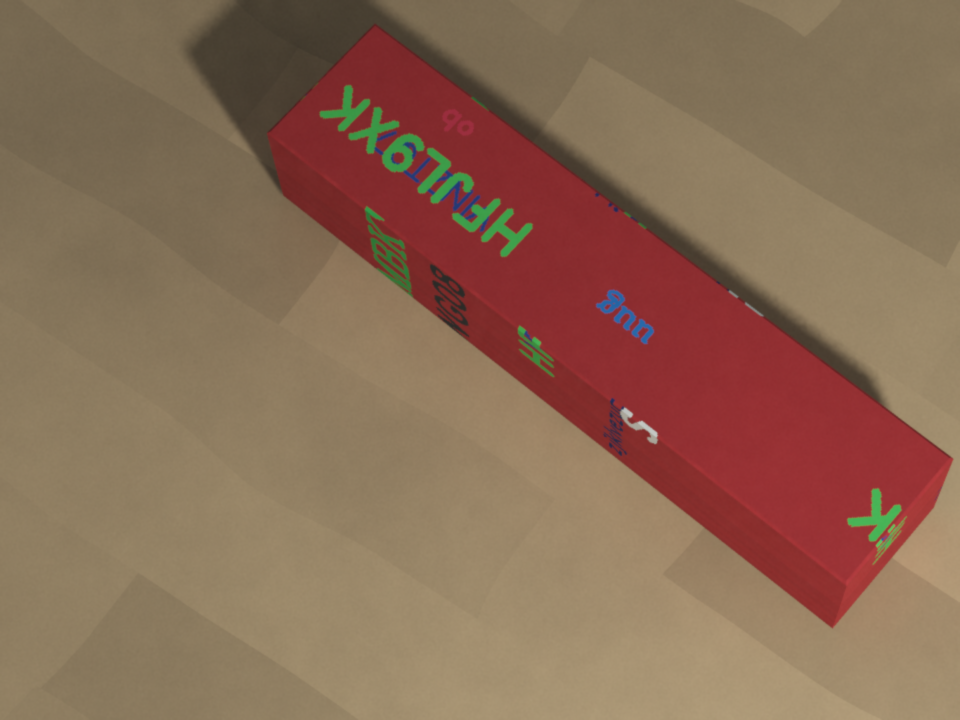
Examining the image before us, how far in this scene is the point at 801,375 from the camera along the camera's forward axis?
601 millimetres

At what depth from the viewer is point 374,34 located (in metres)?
0.641

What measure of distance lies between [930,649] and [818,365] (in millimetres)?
77

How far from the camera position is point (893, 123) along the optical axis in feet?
2.190

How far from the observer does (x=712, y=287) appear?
0.610 meters

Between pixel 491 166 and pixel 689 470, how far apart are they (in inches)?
3.65

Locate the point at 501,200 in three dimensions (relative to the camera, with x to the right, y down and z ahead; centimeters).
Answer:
(0.5, -4.0, 62.1)

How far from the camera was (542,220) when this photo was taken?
0.619 meters

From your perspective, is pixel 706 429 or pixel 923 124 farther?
pixel 923 124

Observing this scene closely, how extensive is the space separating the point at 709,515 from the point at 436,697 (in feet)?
0.266

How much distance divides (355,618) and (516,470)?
0.056m

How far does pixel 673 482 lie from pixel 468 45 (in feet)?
0.470

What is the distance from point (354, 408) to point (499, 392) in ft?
0.124

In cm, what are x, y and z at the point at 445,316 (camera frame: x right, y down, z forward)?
(-0.9, -1.1, 64.5)

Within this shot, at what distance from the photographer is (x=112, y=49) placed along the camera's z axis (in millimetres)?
686

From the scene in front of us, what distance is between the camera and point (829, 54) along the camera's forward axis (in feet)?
2.218

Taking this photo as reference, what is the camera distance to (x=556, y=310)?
2.000 feet

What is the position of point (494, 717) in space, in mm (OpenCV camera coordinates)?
(4, 88, 611)

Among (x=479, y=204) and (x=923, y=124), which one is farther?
(x=923, y=124)

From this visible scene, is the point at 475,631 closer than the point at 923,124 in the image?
Yes

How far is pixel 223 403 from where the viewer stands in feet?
2.117
